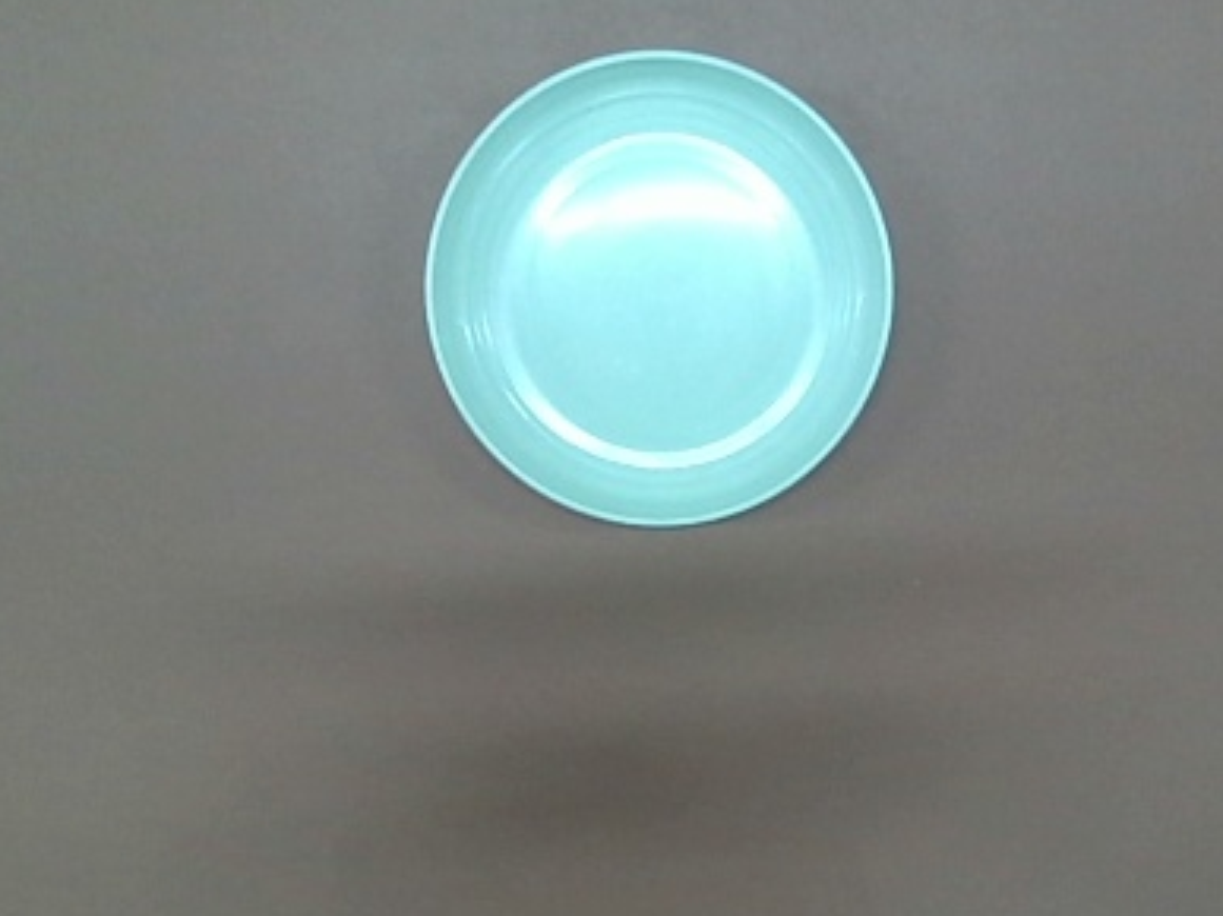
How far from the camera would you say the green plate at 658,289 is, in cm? 53.5 centimeters
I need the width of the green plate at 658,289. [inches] 7.7 inches
